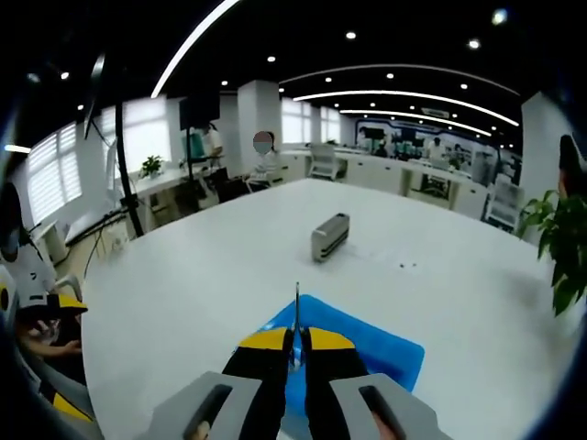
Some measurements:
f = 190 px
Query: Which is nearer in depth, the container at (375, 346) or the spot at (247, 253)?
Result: the container at (375, 346)
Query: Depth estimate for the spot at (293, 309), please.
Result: 22.4 centimeters
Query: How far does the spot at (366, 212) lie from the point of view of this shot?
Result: 62.6 centimeters
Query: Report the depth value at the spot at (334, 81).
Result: 360.4 centimeters
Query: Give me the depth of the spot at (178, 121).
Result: 312.1 centimeters
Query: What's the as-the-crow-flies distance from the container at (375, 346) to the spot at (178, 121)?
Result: 474.7 centimeters
